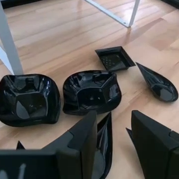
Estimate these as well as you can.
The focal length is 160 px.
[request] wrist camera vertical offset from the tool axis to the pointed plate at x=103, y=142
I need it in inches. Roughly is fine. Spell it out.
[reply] three inches down
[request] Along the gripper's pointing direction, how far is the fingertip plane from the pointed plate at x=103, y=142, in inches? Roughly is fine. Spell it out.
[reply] three inches
